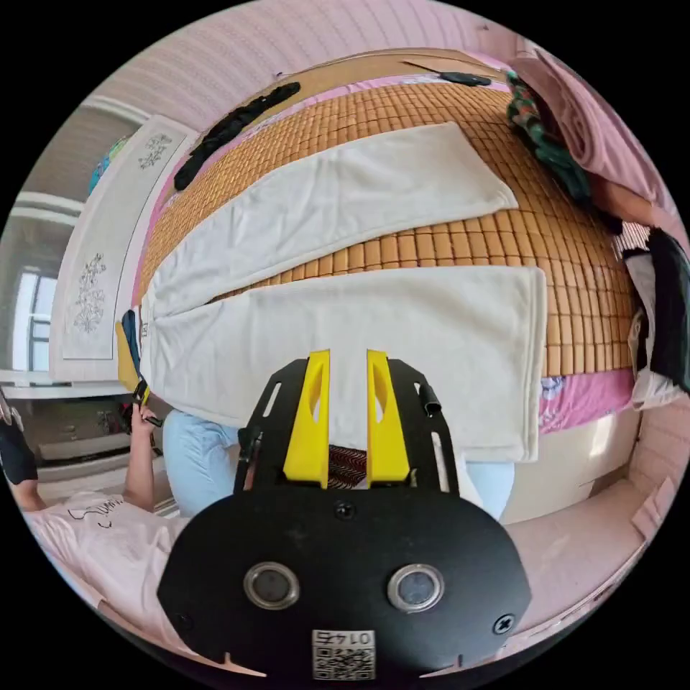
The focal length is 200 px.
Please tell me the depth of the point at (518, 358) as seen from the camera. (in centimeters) 16.9 cm.
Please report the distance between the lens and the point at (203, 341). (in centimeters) 32.5 cm.
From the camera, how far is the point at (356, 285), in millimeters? 231 mm.
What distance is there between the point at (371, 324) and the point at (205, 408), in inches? 13.6 in.
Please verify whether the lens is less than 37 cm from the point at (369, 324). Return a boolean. True
